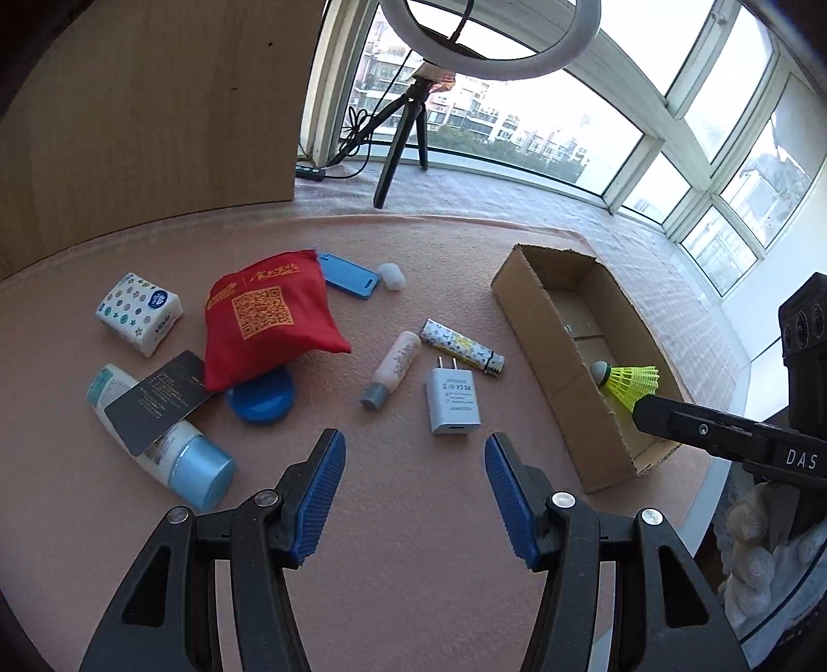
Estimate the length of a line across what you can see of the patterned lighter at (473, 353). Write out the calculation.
Real size ≈ 8.2 cm
Opposite edges: (422, 328), (503, 369)
Size in pixels = sqrt((503 - 422)^2 + (369 - 328)^2) = 91 px
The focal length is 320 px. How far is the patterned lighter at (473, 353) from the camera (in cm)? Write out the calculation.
Depth = focal length * real size / size in pixels = 320 * 8.2 / 91 = 28.8 cm
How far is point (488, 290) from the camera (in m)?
0.357
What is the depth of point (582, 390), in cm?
24.4
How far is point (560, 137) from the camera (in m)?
0.589
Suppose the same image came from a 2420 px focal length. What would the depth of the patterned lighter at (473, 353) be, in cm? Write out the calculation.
Depth = focal length * real size / size in pixels = 2420 * 8.2 / 91 = 218.1 cm
